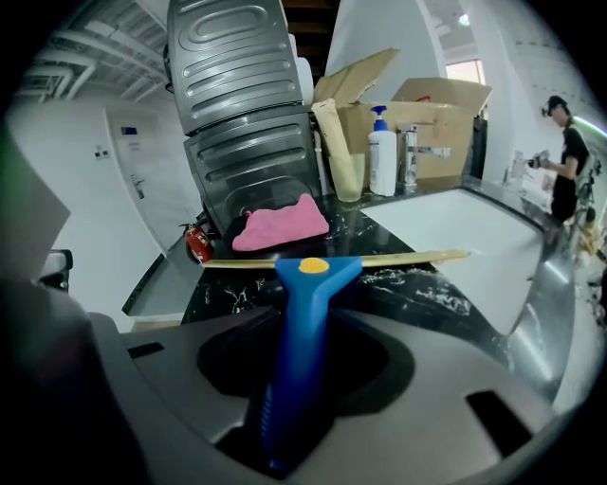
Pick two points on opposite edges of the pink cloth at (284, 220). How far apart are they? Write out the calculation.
Actual size: about 14.0 cm
Edge pixels: (242, 231), (320, 212)
Size in the image = sqrt((320 - 242)^2 + (231 - 212)^2) = 80 px
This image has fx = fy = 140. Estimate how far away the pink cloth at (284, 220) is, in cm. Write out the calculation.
Distance from the camera = focal length * actual size / size in the image = 140 * 14.0 / 80 = 24.5 cm
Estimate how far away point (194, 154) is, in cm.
42.0
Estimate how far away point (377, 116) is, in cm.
23.0
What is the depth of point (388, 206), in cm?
26.9
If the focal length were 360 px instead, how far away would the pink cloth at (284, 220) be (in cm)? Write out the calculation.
Distance from the camera = focal length * actual size / size in the image = 360 * 14.0 / 80 = 63.0 cm
